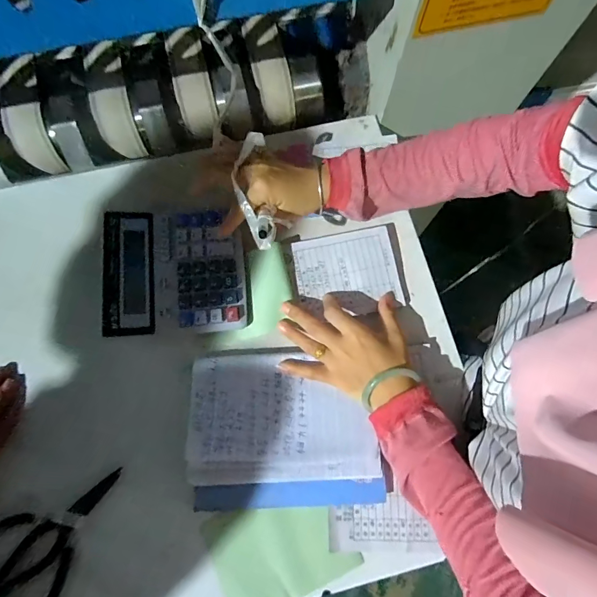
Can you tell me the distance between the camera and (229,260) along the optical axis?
43.9 cm

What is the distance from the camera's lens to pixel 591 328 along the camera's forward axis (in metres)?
0.193

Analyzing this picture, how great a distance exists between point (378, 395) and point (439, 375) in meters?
0.096

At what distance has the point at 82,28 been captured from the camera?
34.5 centimetres

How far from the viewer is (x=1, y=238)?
0.463 metres

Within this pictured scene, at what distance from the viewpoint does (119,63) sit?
0.484 meters

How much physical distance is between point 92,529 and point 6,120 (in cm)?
50.2

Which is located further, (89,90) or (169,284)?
(89,90)

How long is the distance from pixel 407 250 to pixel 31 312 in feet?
1.577

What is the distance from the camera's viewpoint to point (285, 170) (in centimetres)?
40.3

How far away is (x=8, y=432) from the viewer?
15.86 inches

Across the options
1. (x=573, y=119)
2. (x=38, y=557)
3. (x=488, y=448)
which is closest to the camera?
(x=573, y=119)

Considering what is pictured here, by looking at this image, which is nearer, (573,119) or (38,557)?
(573,119)

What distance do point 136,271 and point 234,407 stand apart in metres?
0.197

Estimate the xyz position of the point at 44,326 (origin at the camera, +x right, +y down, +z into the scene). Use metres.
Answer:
(-0.310, 0.034, 0.441)

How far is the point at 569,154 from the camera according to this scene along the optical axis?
0.971ft

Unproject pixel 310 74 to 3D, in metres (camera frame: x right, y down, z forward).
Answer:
(0.016, -0.319, 0.515)

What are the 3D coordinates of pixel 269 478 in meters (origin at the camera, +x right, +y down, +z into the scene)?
(-0.031, 0.191, 0.383)

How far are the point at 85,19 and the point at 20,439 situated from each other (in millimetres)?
439

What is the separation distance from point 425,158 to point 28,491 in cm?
55.9

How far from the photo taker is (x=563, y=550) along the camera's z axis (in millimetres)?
164

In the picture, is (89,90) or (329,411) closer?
(329,411)

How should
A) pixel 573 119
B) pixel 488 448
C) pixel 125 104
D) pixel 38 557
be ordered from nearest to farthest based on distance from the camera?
1. pixel 573 119
2. pixel 488 448
3. pixel 38 557
4. pixel 125 104
